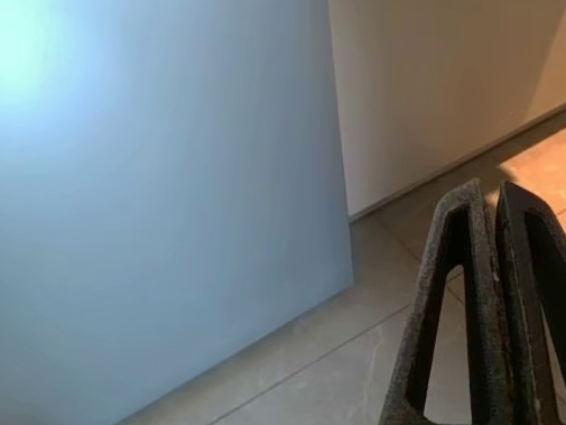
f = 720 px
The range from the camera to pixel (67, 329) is 97.8 centimeters.
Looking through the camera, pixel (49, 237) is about 88.4 centimeters away.
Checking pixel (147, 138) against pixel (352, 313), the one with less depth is pixel (147, 138).
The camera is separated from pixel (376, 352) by 117.2 centimeters.
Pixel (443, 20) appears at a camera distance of 109.4 centimeters.
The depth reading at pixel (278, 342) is 121.6 centimeters.
